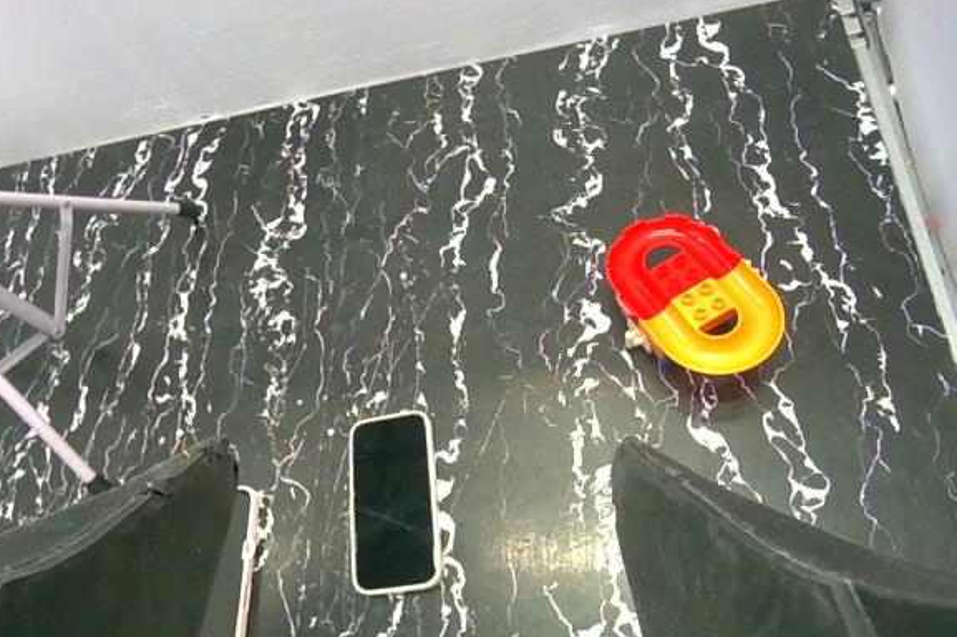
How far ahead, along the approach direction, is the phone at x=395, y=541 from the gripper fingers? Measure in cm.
Roughly 15.6 centimetres.
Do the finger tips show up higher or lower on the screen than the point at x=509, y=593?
The finger tips are higher in the picture.
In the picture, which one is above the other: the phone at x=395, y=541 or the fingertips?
In the picture, the fingertips are above the phone at x=395, y=541.
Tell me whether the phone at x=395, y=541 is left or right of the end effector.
I'd say left.
